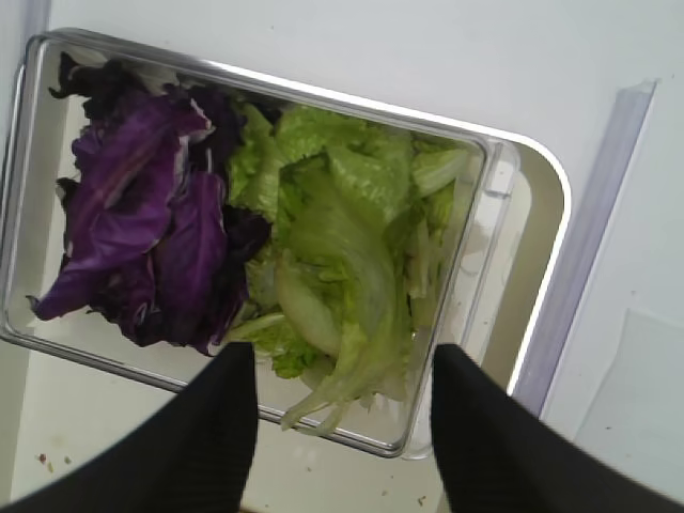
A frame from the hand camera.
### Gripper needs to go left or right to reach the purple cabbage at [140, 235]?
left

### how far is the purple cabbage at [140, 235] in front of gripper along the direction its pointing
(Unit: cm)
12.4

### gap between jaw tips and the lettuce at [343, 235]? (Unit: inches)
3.7

